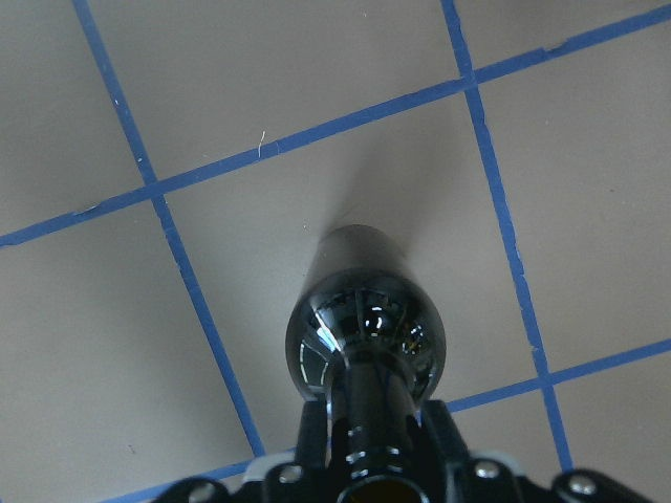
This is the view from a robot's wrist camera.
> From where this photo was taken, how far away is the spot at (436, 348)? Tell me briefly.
Maybe 20.9 cm.
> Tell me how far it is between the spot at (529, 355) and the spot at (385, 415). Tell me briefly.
Roughly 28.1 cm.
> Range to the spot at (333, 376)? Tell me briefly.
18.1 cm or so.
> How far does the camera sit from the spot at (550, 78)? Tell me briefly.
Looks like 34.0 cm.
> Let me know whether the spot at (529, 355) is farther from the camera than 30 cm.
yep
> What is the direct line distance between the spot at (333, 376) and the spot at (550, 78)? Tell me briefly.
Looks like 27.6 cm.
